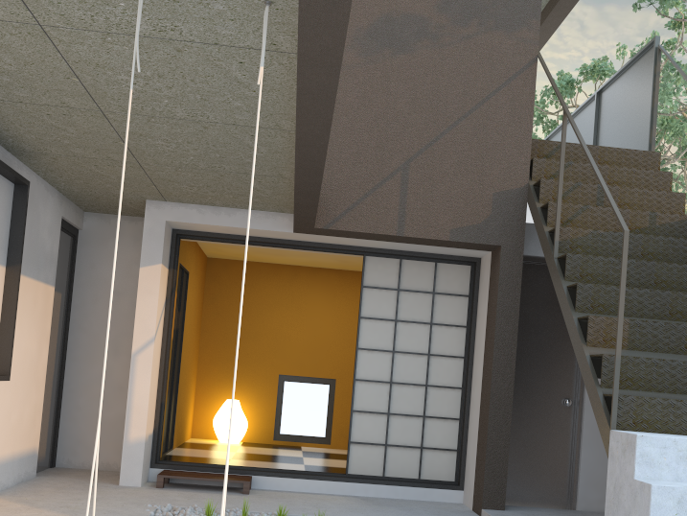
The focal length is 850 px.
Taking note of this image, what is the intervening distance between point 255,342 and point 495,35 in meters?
4.56

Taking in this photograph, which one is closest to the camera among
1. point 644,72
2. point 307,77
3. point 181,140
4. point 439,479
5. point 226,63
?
point 307,77

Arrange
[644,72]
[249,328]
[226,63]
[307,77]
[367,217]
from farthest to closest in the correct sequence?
[249,328] → [644,72] → [367,217] → [226,63] → [307,77]

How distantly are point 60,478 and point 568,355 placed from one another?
13.5ft

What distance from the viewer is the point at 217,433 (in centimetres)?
918

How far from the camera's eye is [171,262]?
691 centimetres

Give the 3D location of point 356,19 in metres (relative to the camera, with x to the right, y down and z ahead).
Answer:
(0.10, -1.78, 6.58)

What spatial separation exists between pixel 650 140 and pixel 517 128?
1.34 metres

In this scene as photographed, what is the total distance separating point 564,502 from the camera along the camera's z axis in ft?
21.6

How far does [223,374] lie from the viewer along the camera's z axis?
31.4 feet

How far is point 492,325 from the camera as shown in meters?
6.44

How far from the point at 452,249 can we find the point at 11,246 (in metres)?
3.28

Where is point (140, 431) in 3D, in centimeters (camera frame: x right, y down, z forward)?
(-154, 131, 636)

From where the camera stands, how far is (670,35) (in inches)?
740

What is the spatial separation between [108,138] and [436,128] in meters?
2.60

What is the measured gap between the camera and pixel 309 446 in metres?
9.52

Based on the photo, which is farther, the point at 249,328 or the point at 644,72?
the point at 249,328

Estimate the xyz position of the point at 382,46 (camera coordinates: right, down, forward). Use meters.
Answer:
(0.30, -1.58, 6.56)

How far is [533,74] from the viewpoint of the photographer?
21.7ft

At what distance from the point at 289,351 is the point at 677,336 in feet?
17.8

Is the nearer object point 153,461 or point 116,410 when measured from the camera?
point 153,461

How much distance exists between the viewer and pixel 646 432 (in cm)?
432

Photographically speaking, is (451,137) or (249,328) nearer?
(451,137)
